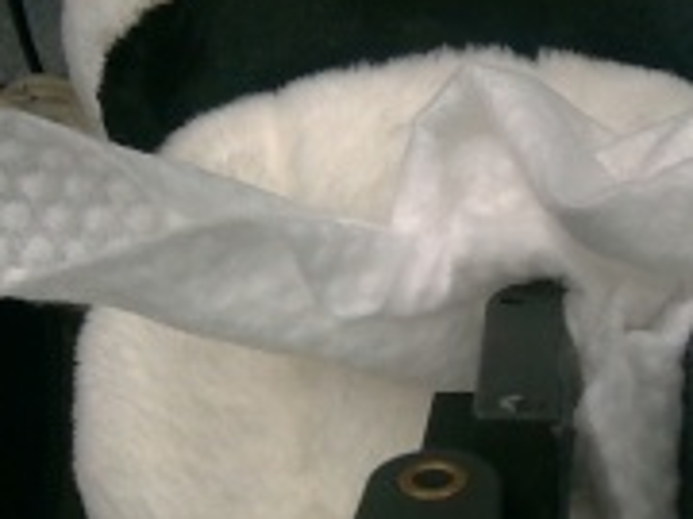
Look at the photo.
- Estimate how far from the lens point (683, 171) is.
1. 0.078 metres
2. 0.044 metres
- 1. 0.078 metres
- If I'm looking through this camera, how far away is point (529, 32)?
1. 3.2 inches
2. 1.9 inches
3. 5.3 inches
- 3. 5.3 inches
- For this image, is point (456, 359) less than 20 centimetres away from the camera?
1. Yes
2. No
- 1. Yes
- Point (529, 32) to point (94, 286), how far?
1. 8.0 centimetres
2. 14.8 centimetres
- 1. 8.0 centimetres
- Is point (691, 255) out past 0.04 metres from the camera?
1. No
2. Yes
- 2. Yes
